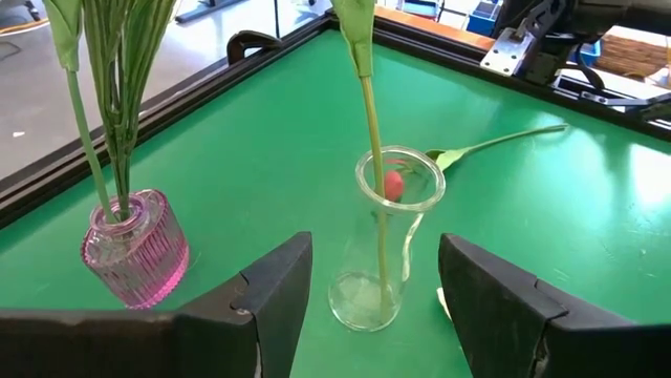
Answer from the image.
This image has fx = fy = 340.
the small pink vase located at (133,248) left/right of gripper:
left
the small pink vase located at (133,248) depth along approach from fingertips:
10.3 centimetres
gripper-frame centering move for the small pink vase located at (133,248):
left: 14.8 centimetres; down: 5.7 centimetres
